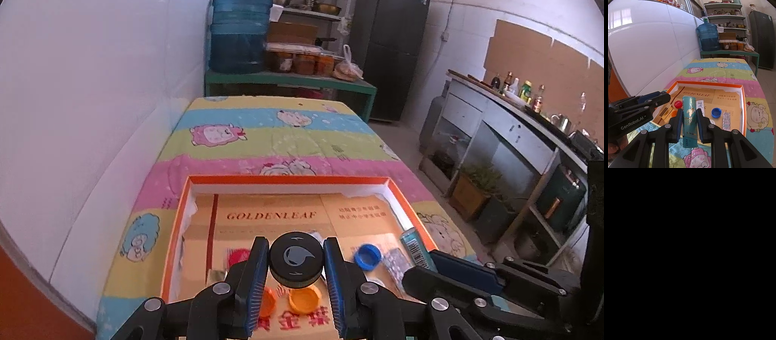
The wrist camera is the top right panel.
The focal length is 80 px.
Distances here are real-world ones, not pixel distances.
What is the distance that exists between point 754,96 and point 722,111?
0.163 metres

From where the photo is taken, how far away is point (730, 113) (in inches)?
8.34

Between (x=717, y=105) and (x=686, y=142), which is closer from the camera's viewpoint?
(x=686, y=142)

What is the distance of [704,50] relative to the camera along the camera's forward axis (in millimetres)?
1020

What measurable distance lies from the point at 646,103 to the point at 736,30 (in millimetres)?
2408

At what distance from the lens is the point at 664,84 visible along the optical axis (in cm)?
43.4

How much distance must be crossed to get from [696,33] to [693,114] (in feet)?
3.378

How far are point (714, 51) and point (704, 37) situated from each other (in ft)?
0.757

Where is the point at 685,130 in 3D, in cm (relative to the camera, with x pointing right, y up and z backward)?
(-0.8, -6.5, -9.7)

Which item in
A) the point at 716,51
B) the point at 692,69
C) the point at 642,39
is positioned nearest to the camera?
the point at 642,39

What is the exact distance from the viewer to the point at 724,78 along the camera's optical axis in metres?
0.386

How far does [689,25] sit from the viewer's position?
0.687 meters

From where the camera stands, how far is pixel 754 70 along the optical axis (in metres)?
1.395

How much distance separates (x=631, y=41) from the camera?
22.2 centimetres

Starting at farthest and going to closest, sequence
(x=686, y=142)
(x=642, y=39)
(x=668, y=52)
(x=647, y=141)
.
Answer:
1. (x=668, y=52)
2. (x=642, y=39)
3. (x=686, y=142)
4. (x=647, y=141)

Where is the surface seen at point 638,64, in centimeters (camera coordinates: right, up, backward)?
(-22.7, 8.6, -27.5)

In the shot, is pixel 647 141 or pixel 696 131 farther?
pixel 696 131

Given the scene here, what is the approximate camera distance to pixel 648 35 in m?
0.297

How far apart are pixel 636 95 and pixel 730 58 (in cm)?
74.3

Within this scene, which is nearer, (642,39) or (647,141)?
(647,141)

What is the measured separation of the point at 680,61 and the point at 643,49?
12.97 inches

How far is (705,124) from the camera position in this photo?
0.082 metres

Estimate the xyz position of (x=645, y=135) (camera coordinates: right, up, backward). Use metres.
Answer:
(-0.046, -0.049, -0.056)
